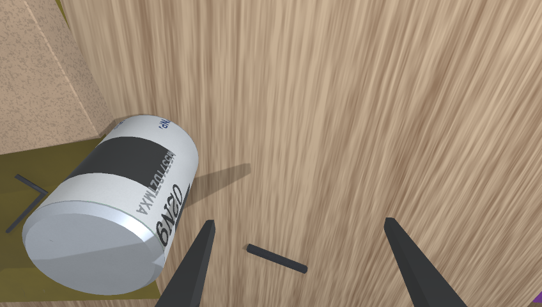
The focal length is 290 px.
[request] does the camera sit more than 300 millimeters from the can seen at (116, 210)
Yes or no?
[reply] No.
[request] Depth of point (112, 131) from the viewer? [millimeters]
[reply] 216 millimeters.
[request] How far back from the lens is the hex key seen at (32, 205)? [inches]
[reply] 10.9 inches.
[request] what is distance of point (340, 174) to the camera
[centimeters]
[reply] 26.9 centimeters.
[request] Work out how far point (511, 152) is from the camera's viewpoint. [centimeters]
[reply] 26.0 centimeters.
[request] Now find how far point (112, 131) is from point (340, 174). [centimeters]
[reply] 19.1 centimeters.
